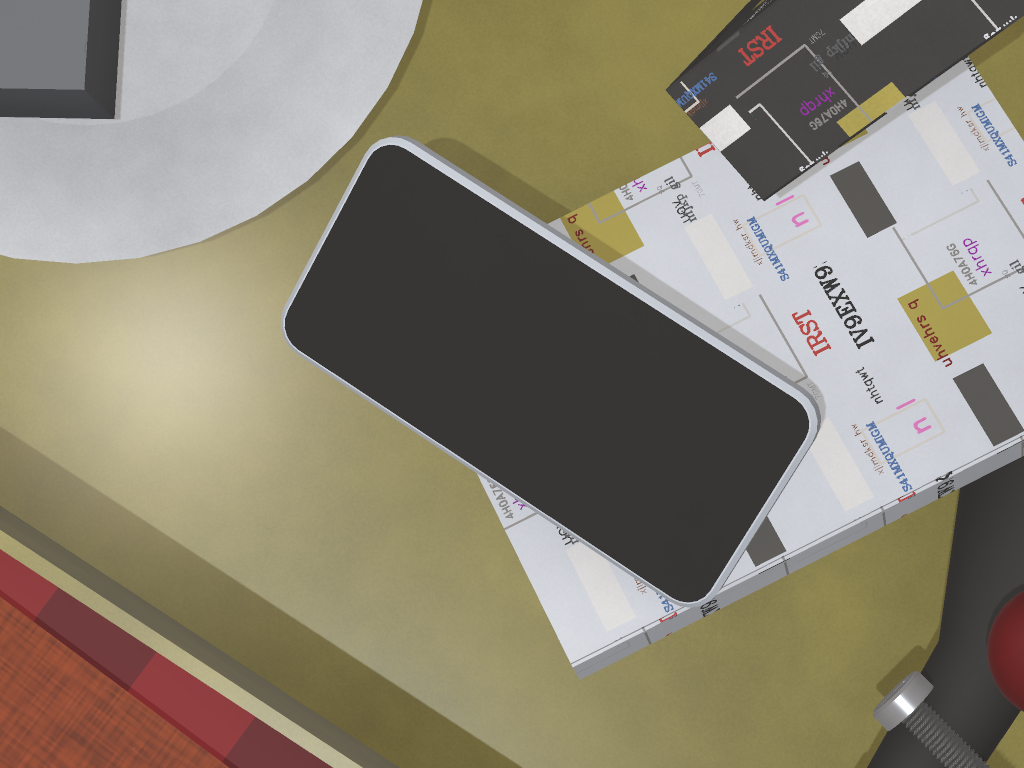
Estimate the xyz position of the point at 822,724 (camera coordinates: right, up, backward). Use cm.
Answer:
(9.9, -10.9, -78.5)

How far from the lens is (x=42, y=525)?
789mm

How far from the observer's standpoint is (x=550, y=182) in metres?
0.804

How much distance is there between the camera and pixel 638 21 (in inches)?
31.94

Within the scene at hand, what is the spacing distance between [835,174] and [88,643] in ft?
0.916

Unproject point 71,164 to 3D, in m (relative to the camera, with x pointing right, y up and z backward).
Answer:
(-0.142, 0.071, -0.794)

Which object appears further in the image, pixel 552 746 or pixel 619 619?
pixel 552 746

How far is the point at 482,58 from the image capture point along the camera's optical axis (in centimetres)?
80.9

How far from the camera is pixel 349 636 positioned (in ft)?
2.578

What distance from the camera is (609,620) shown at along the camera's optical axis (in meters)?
0.711

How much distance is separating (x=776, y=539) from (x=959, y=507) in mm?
76

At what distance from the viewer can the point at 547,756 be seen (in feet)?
2.567

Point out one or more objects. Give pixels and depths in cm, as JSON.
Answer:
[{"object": "phone", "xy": [548, 371], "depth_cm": 70.0}]

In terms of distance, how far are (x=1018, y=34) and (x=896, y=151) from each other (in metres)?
0.090

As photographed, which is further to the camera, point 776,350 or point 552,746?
point 552,746

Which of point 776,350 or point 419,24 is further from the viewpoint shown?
point 419,24

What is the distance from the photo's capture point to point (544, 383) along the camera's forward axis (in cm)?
70.2

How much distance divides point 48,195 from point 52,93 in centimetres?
4.0
